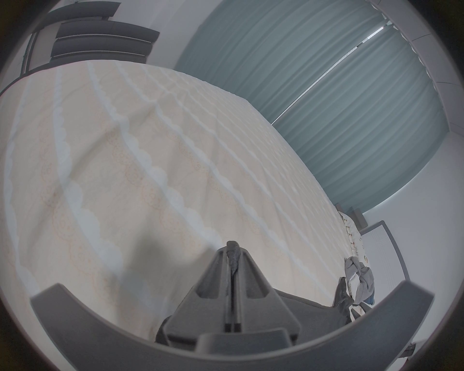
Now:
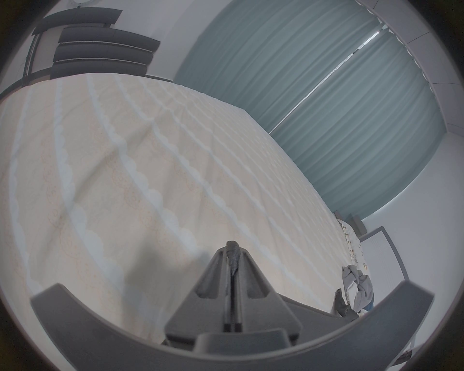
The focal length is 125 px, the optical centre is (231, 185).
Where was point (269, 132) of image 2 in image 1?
[271, 123]
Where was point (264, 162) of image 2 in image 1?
[268, 150]
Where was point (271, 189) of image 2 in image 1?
[276, 176]
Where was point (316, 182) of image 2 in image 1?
[318, 175]
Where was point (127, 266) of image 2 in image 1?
[127, 248]
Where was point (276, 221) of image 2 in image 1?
[282, 207]
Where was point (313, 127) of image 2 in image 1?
[315, 119]
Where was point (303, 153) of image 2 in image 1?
[305, 145]
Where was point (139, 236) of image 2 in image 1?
[141, 215]
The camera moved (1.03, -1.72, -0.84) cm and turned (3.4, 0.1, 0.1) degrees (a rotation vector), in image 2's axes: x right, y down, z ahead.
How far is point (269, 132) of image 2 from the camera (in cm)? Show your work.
Same point in image 1: (271, 123)
Lens distortion: too large to triangulate
Depth ≈ 133.0 cm
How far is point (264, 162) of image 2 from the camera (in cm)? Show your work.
Same point in image 1: (268, 150)
Lens distortion: small
With the camera's turn undone = (268, 150) rotated by (-3.4, -0.1, -0.1) degrees = (267, 158)
Shift in y = 158 - 162 = -4 px, too small to triangulate
Depth ≈ 44.1 cm
